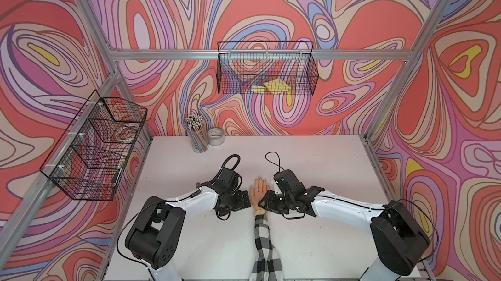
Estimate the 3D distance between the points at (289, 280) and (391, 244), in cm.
47.1
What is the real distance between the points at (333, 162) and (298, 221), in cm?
37.3
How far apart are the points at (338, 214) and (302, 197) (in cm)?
11.7
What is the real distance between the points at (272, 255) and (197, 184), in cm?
38.1
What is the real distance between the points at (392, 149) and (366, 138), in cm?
19.3
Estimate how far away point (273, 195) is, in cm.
80.9
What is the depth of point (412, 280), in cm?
82.5
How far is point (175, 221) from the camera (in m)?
0.481
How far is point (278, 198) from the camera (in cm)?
78.4
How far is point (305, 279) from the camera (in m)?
0.819
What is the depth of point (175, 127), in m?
1.216
